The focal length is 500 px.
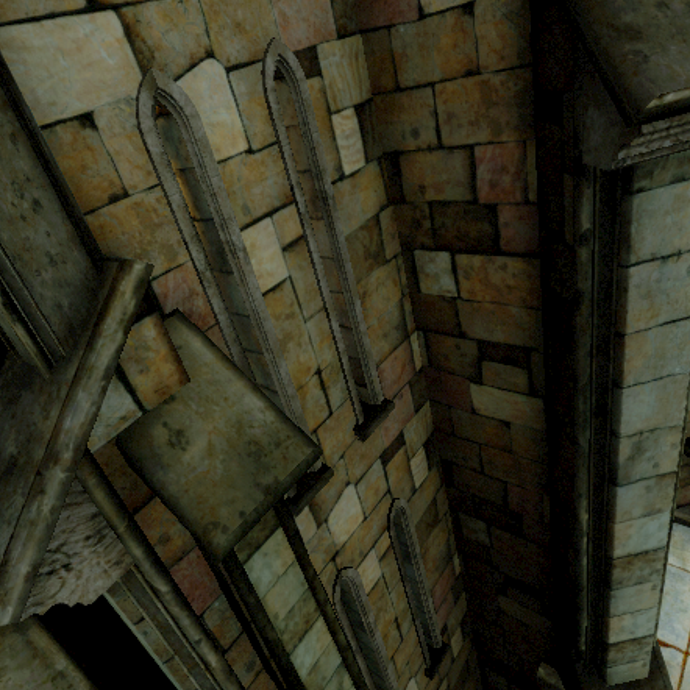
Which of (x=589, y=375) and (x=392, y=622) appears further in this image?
(x=392, y=622)

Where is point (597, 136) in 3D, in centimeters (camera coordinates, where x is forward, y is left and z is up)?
(267, -133, 111)

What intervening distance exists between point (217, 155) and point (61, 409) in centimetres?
172

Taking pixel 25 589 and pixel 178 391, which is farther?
pixel 178 391

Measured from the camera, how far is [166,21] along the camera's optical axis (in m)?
2.61

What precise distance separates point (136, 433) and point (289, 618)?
1.88 m

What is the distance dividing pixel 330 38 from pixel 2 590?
3.79 m

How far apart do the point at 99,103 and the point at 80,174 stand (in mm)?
364

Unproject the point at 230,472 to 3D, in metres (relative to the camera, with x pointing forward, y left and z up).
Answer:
(2.55, 0.59, -0.65)

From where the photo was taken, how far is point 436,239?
437cm

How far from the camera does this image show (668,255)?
304 cm

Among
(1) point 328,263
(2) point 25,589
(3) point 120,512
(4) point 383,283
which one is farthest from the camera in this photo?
(4) point 383,283

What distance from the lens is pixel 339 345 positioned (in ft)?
13.6

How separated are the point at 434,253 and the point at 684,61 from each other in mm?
2385

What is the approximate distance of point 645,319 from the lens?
3255 mm

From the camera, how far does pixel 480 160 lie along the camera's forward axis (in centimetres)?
375

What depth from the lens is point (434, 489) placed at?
6085 mm

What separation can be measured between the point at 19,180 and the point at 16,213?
5.3 inches

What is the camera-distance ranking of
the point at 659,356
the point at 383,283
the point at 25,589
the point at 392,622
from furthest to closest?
1. the point at 392,622
2. the point at 383,283
3. the point at 659,356
4. the point at 25,589

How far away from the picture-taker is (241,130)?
309cm

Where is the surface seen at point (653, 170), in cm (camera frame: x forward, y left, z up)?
(277, -168, 95)

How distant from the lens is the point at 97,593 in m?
2.49

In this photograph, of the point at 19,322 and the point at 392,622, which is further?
the point at 392,622
